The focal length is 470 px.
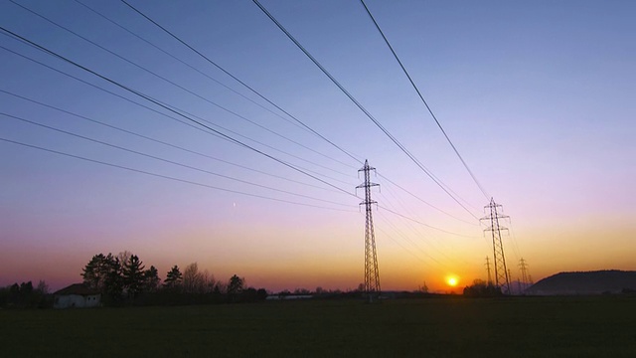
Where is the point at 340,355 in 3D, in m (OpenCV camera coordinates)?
(0.98, 7.71, 20.41)

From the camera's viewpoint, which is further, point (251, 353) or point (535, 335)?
point (535, 335)

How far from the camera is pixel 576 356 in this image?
1883cm

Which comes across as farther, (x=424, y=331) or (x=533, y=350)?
(x=424, y=331)

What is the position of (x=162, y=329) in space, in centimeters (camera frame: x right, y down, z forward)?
(-1217, 1179, 3653)

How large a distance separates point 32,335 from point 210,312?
114 ft

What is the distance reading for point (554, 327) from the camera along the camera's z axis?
103 feet

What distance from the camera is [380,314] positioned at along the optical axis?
51625mm

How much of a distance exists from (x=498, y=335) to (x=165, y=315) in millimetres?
44205

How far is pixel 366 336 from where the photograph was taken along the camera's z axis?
92.2 feet

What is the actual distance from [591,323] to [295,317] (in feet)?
92.4

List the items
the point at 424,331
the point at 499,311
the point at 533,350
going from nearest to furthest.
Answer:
the point at 533,350 → the point at 424,331 → the point at 499,311

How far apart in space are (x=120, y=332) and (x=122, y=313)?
1432 inches

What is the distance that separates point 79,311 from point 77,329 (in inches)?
1869

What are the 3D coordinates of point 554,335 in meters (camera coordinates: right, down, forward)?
(13.44, 8.91, 26.58)

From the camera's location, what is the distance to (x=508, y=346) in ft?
72.3

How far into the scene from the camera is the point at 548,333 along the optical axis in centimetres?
2770

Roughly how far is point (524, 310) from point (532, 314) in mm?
8107

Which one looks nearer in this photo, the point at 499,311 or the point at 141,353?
the point at 141,353

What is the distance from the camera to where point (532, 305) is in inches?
2594

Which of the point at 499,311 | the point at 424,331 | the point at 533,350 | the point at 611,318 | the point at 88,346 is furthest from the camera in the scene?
the point at 499,311

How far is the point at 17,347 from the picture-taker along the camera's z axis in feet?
86.0

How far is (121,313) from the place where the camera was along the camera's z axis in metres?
67.2
